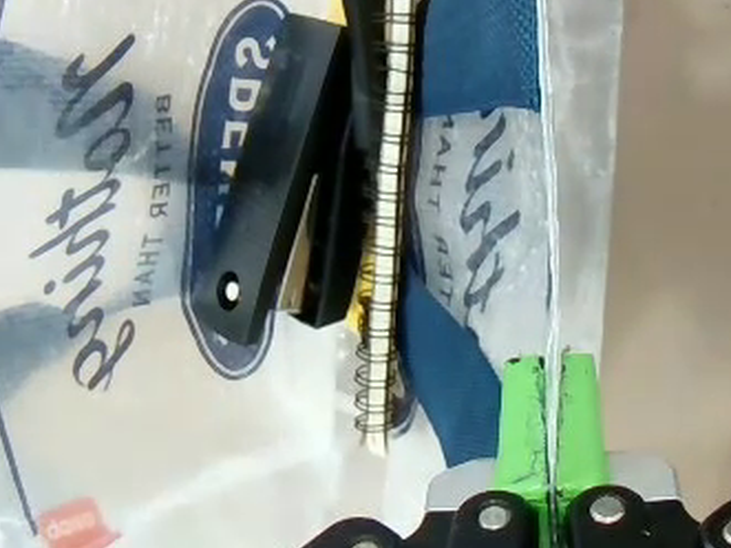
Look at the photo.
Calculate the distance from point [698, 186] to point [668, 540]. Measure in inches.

9.4 inches

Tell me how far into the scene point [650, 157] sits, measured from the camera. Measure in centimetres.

31.6 centimetres

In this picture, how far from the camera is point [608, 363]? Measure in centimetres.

33.7 centimetres

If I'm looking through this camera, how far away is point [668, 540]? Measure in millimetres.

101 millimetres

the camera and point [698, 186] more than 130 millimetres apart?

yep

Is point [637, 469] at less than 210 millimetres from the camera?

yep

